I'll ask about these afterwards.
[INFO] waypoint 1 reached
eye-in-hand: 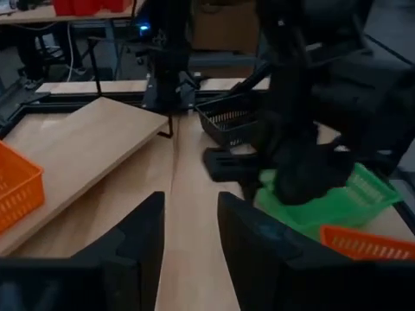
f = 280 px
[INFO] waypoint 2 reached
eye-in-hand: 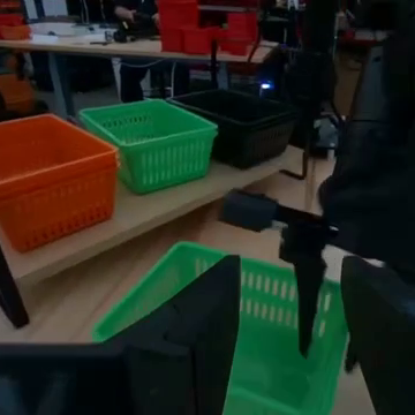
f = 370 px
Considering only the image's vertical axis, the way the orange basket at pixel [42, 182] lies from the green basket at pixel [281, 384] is up.
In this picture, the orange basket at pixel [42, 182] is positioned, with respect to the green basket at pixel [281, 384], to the left.
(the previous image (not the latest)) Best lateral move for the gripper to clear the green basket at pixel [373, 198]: left.
